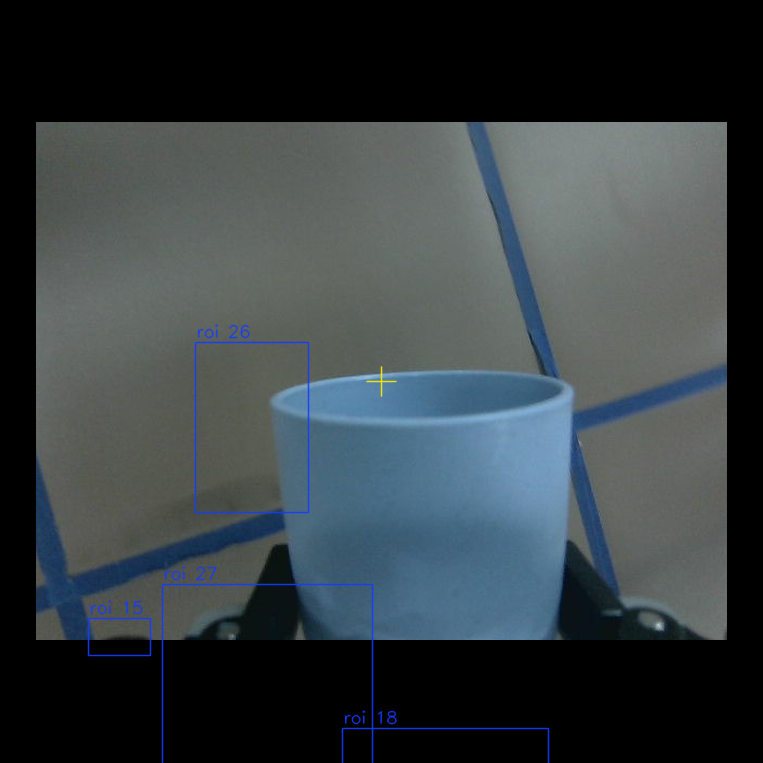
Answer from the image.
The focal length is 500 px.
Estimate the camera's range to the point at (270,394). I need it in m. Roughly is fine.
0.23

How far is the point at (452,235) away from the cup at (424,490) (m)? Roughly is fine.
0.18

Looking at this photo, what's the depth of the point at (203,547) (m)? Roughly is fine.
0.22

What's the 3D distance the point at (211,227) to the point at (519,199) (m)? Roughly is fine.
0.16

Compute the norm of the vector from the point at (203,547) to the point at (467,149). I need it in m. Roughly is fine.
0.23

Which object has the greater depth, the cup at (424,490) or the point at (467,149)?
point at (467,149)

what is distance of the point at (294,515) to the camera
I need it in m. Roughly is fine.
0.13

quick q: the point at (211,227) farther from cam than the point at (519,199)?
No.

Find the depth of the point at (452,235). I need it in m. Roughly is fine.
0.26

